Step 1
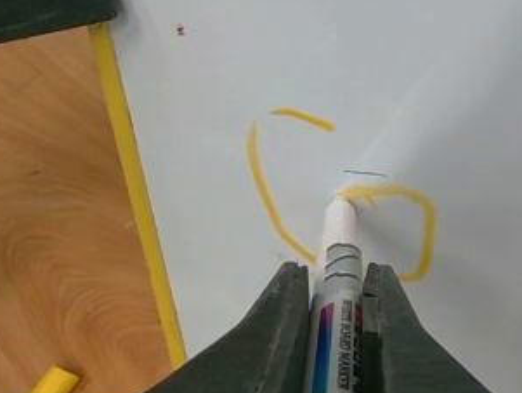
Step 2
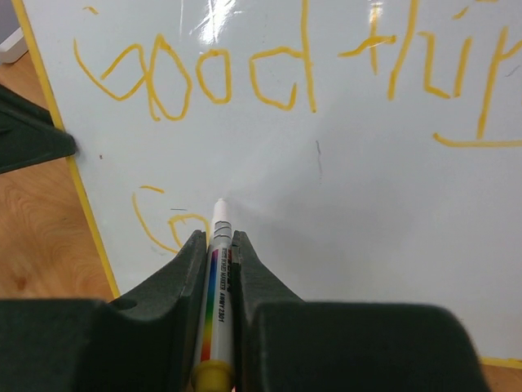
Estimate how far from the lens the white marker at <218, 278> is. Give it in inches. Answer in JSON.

{"value_in": 4}

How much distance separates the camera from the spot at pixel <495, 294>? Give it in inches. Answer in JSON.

{"value_in": 8}

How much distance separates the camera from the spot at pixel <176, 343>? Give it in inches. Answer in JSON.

{"value_in": 3}

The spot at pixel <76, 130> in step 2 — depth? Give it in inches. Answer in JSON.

{"value_in": 8}

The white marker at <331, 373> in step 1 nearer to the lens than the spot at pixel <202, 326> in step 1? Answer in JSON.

{"value": true}

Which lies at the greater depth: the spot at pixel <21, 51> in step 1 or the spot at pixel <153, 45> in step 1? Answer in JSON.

{"value": "spot at pixel <21, 51> in step 1"}

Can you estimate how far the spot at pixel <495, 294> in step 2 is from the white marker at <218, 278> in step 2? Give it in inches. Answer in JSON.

{"value_in": 7}

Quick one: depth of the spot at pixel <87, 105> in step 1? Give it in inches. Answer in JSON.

{"value_in": 15}

